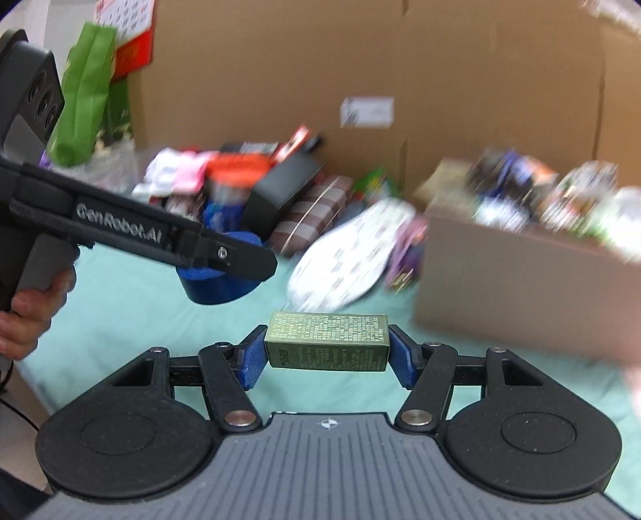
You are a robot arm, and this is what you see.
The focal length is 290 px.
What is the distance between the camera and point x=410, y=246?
35.2 centimetres
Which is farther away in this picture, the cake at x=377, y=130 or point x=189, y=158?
not in frame
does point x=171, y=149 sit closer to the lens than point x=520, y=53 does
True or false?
false
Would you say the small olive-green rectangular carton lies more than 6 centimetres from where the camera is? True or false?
true
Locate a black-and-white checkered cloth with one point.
black-and-white checkered cloth not visible
